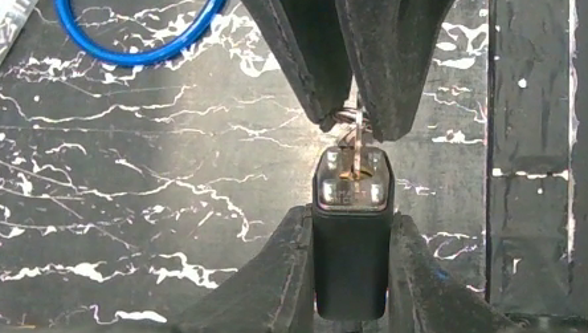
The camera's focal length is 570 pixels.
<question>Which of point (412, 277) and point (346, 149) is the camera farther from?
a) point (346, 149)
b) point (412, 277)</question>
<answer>a)</answer>
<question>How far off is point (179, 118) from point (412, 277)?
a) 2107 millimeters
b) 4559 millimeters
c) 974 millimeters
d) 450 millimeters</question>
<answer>d)</answer>
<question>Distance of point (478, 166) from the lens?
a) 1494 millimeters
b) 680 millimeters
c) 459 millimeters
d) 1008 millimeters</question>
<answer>c)</answer>
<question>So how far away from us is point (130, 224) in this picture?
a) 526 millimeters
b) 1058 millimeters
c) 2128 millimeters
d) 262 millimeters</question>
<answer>a)</answer>
